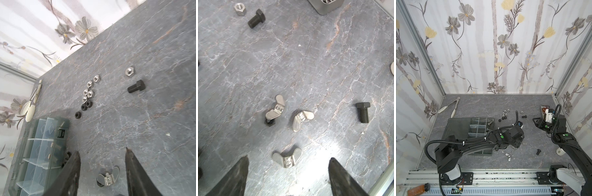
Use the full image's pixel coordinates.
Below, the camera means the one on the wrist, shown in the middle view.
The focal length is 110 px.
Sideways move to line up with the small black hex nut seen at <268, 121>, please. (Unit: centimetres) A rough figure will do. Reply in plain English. Centering the tool tip on the small black hex nut seen at <268, 121> calls for a sideways translation of 3 cm to the left.
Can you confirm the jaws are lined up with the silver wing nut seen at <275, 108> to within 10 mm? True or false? false
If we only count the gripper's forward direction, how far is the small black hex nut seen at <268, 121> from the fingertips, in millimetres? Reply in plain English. Measured along the approach axis, the fingertips are short of the small black hex nut seen at <268, 121> by 112 mm.
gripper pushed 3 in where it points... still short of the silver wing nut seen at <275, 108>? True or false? true
